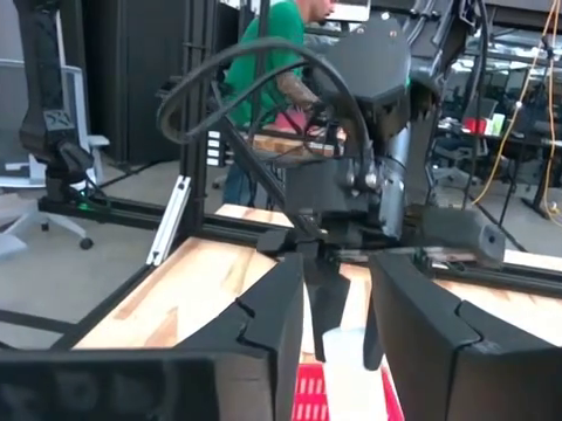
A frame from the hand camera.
Q: the depth at the surface at (280, 365) in cm? Digits only.
A: 6.3
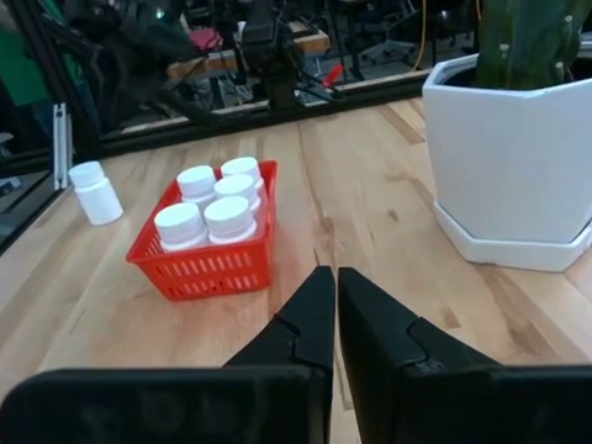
Q: the depth at the surface at (318, 301) in cm? Digits only.
A: 8.1
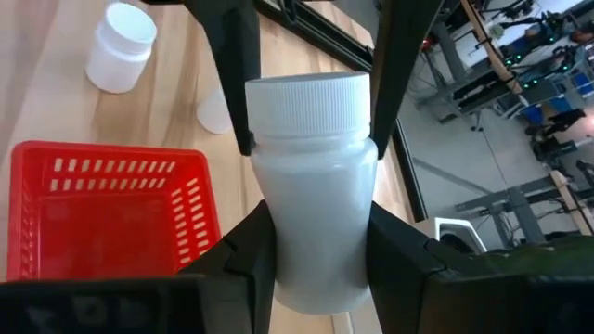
Q: the depth at the surface at (213, 109) in cm? Digits only.
A: 29.7
